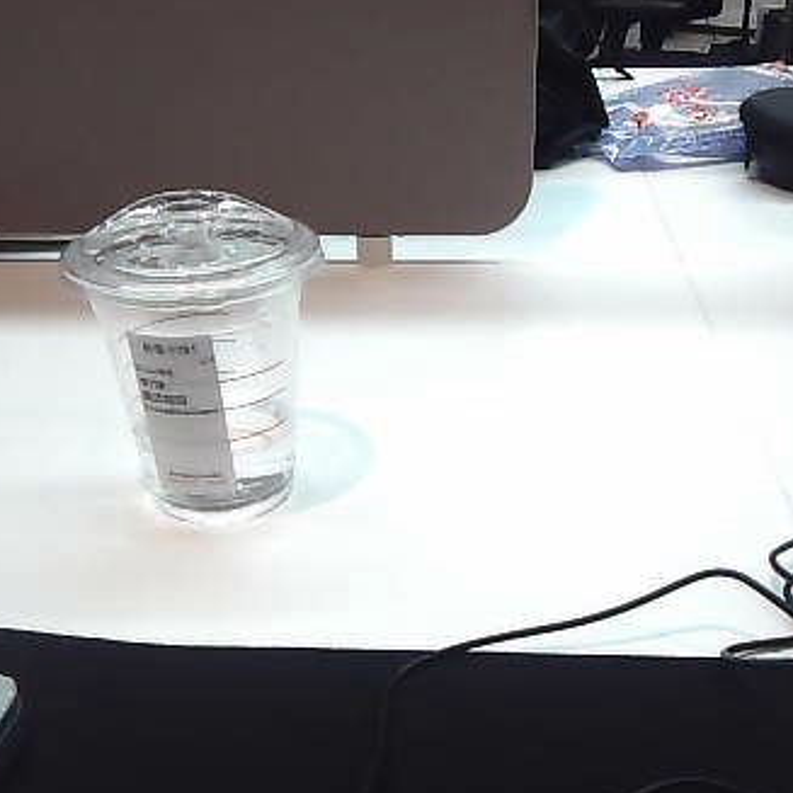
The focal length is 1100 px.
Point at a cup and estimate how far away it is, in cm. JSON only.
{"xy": [187, 275], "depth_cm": 39.6}
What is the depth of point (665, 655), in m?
0.364
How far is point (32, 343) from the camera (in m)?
0.629
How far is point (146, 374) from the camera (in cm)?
41.5
